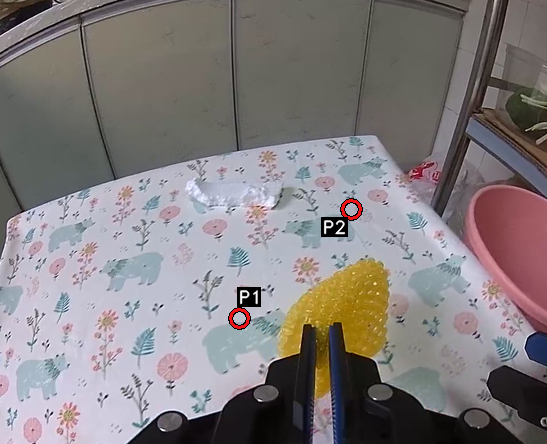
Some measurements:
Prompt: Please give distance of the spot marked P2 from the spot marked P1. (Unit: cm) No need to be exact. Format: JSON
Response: {"value_cm": 16}

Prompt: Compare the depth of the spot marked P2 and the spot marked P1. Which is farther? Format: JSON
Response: {"value": "spot marked P2"}

